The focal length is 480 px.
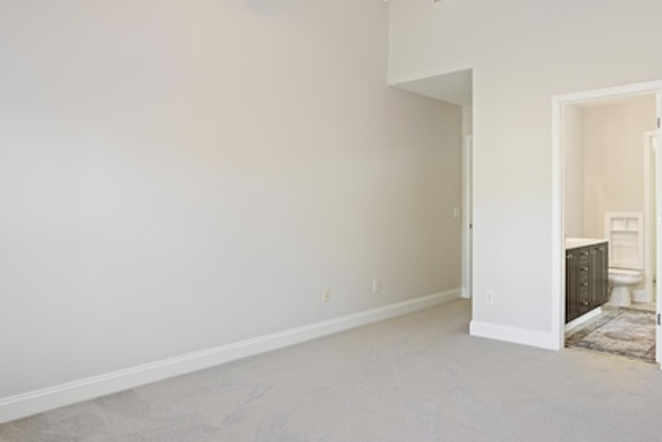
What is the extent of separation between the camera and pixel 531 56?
13.1 feet

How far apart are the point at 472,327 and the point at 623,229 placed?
3.12 metres

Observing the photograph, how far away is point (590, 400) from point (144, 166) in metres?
3.23

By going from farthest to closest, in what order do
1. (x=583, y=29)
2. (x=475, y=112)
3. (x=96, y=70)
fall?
(x=475, y=112)
(x=583, y=29)
(x=96, y=70)

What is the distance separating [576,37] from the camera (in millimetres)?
3730

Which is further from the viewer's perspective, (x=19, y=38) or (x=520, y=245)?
(x=520, y=245)

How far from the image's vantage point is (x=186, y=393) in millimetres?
3162

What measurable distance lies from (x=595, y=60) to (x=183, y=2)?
3121 mm

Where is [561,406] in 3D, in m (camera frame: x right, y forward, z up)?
(1.38, 2.82, -1.10)

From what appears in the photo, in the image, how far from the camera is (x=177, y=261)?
350cm

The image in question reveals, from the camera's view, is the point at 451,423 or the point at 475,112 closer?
the point at 451,423

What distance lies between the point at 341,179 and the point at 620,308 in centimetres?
372

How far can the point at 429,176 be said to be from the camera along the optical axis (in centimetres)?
555

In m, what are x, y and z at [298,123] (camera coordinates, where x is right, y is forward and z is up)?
(-0.28, 4.22, 0.85)

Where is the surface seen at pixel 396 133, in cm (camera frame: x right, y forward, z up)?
(71, 514, 94)

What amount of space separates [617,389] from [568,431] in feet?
2.72

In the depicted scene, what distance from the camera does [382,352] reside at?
3925mm

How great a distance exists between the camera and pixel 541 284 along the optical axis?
397cm

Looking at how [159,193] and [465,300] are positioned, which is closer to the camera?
[159,193]

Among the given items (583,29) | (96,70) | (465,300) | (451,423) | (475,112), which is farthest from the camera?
(465,300)

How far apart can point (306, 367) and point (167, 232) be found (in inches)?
55.3

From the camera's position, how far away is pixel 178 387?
3.27 meters

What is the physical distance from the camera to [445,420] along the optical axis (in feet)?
8.77
